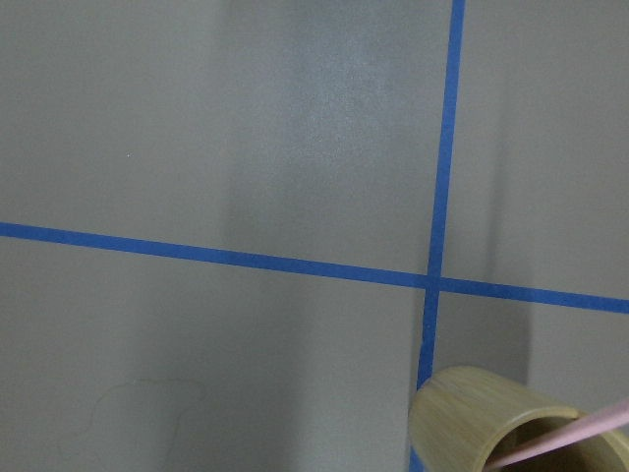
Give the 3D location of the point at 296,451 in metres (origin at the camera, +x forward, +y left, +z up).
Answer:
(0.318, 0.014, -0.152)

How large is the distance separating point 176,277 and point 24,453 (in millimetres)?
160

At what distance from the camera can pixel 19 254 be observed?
0.33m

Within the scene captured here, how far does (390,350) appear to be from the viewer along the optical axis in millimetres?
326

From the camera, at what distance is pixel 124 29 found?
35.8 centimetres

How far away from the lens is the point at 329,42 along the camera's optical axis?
357 mm

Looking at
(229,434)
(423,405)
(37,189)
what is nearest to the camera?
(423,405)

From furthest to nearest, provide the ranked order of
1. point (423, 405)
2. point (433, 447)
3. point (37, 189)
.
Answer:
point (37, 189), point (423, 405), point (433, 447)

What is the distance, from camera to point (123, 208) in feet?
1.11

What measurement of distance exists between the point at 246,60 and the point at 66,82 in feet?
0.46

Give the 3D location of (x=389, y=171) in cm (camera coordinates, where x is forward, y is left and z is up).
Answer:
(34.3, -5.6, 4.8)

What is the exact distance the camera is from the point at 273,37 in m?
0.36

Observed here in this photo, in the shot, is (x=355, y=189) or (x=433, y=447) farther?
(x=355, y=189)

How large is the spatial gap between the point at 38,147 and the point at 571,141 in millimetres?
406

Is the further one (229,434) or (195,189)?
(195,189)

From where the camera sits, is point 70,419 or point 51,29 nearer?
point 70,419

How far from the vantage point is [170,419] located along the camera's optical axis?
1.049 ft

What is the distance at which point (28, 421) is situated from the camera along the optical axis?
319mm

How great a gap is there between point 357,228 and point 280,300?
0.253 ft

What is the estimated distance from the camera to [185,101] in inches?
13.76

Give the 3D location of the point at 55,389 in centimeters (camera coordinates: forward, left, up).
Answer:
(32.2, 18.5, -11.0)

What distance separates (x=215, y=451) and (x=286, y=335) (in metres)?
0.09

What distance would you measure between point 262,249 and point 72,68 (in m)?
0.21
